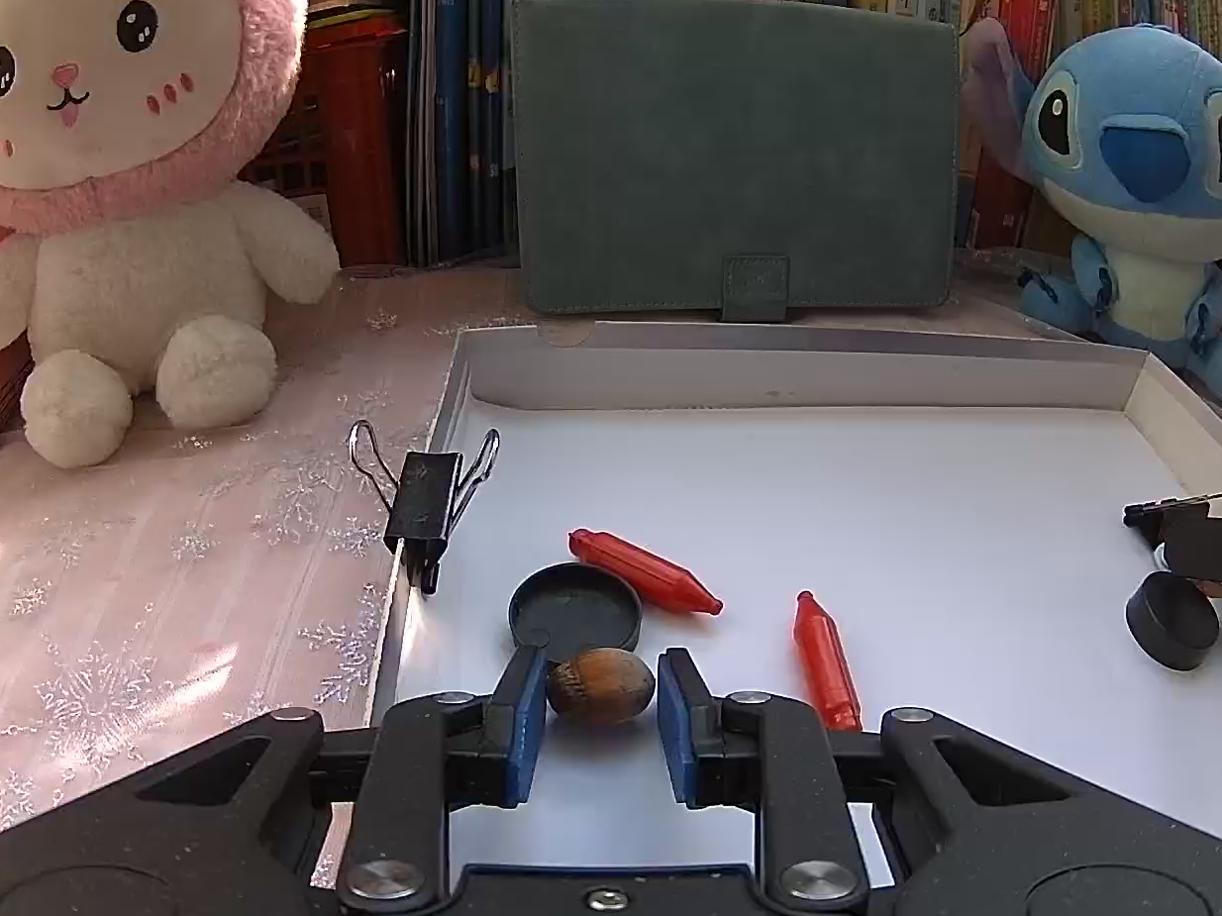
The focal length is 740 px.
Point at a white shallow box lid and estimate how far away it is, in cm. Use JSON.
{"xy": [809, 378], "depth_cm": 26.7}
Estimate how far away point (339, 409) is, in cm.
26.7
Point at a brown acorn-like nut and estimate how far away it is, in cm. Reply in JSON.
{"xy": [601, 685], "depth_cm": 15.8}
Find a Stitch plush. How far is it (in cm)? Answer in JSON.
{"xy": [1151, 178], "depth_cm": 25.4}
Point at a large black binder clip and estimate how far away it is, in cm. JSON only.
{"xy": [425, 507], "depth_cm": 17.7}
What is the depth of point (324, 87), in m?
0.30
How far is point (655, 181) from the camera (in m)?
0.31
